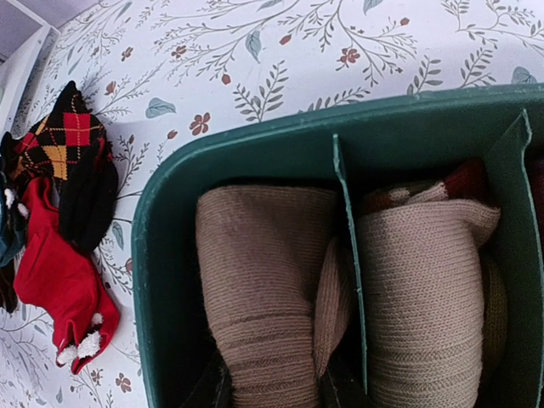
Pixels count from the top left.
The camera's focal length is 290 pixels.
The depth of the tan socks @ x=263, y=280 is 7.6 cm.
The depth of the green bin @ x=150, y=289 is 8.1 cm.
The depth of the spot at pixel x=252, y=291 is 7.4 cm.
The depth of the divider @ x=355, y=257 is 7.8 cm.
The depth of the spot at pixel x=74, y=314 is 15.8 cm.
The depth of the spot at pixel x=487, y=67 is 13.5 cm.
